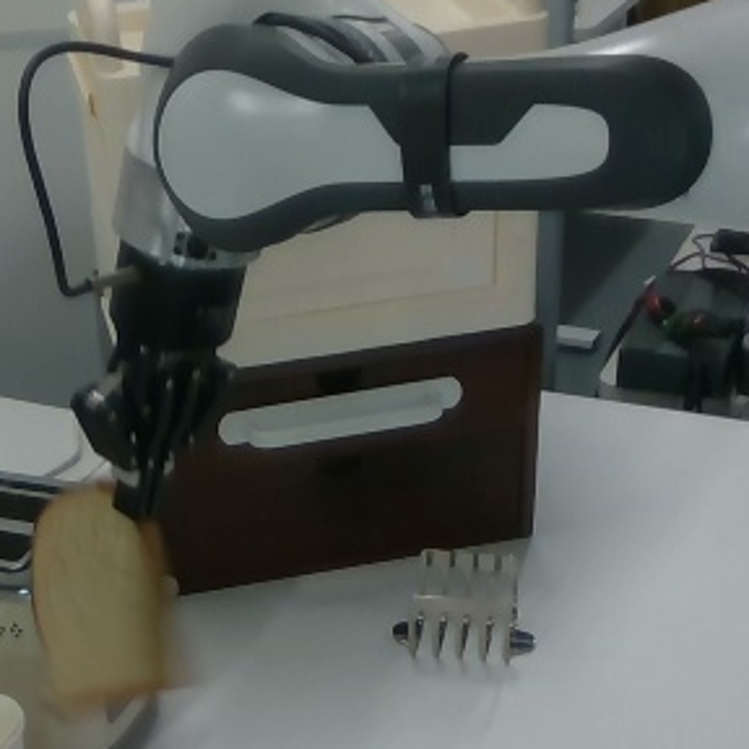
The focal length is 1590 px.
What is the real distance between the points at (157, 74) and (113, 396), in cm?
18.5
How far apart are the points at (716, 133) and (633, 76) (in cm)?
4.1
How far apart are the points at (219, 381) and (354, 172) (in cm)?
29.9
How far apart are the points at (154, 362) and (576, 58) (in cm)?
33.9
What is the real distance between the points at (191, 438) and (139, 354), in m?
0.094
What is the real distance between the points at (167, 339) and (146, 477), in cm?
10.6
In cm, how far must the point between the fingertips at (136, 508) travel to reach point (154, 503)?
1.4
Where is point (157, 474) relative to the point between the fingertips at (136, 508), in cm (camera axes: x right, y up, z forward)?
1.3, 2.1, -1.5
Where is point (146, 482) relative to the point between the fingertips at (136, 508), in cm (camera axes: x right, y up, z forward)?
0.7, 1.5, -2.5
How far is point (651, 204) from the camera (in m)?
0.653
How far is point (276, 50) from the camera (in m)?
0.712
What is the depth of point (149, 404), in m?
0.938
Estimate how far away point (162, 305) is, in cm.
89.1
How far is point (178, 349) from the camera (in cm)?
90.4
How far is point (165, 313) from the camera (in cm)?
89.2
